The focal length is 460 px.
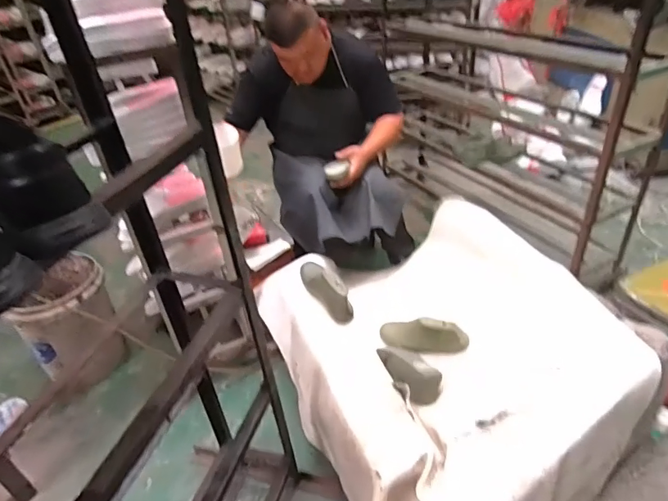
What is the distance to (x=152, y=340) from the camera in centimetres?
173.1

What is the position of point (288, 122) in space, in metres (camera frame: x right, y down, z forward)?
(-0.166, -0.469, 1.682)

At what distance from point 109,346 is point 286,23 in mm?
1244

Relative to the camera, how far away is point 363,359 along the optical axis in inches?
45.24

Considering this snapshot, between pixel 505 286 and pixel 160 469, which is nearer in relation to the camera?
pixel 160 469

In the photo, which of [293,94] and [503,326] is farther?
[293,94]

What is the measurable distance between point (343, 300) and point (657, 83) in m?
1.97

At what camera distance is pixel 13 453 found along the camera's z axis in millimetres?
1371

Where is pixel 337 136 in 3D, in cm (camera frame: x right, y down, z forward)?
(1.3, -41.2, 165.9)

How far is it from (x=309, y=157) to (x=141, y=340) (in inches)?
36.20

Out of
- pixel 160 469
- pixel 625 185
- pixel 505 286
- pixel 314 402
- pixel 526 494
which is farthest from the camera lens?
pixel 625 185

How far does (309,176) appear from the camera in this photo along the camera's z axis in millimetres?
1619

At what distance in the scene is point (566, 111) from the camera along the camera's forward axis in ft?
8.47

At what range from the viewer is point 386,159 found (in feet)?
8.26

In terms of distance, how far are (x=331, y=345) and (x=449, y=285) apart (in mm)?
532

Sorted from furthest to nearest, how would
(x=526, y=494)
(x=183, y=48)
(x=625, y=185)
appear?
(x=625, y=185), (x=526, y=494), (x=183, y=48)

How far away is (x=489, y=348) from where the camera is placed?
4.299 ft

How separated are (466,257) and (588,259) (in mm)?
436

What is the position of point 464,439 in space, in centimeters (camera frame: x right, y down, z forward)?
(25.5, 36.9, 89.8)

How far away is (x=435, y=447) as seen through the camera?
904 mm

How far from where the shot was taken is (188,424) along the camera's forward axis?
1373 mm

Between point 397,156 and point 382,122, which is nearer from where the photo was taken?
point 382,122

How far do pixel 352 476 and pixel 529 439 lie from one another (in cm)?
38.1
